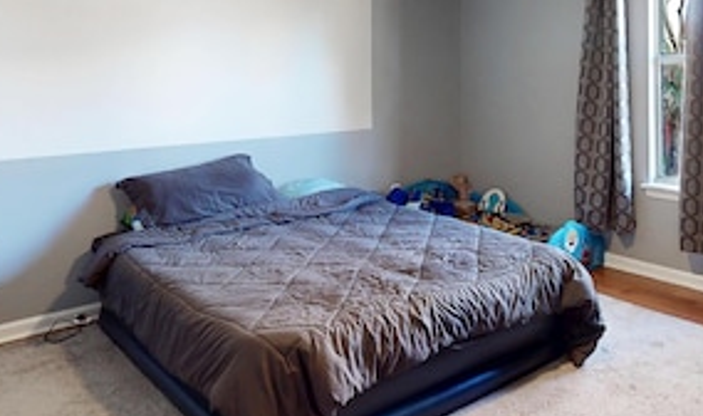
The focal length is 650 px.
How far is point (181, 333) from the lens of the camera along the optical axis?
8.49 ft

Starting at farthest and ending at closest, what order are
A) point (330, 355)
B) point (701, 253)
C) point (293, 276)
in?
1. point (701, 253)
2. point (293, 276)
3. point (330, 355)

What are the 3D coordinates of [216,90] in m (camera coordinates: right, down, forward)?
(-0.80, -0.73, 4.03)

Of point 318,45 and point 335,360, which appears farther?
point 318,45

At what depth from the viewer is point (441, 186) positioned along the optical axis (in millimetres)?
4921

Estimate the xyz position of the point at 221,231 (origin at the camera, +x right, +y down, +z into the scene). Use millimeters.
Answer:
(-645, 99, 3537)

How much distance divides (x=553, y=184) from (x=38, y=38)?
3342mm

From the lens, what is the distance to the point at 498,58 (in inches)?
191

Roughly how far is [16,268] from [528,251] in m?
2.57

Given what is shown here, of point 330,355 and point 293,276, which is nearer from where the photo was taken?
point 330,355

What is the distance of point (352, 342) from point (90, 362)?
5.22ft

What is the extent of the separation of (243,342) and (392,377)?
0.55 metres

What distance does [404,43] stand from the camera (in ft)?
15.8

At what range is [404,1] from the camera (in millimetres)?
4754

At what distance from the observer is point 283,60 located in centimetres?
425

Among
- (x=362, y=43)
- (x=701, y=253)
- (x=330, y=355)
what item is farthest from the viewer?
(x=362, y=43)

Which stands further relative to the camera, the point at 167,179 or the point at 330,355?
the point at 167,179

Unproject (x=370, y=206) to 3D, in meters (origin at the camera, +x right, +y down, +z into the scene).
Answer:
(0.14, -0.02, 4.03)

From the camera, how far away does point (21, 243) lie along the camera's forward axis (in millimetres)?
3598

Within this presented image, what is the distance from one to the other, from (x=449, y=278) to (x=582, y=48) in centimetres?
228

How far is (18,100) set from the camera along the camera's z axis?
347 centimetres

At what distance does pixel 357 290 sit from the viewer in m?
2.62

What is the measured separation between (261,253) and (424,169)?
2.23 m
